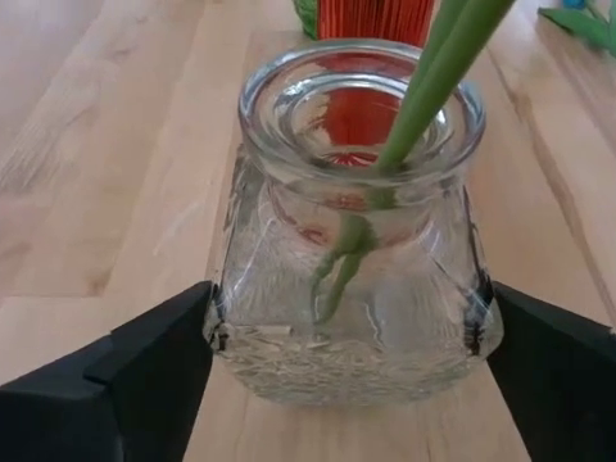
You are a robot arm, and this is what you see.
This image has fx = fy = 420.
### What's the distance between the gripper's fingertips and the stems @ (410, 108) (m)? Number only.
0.056

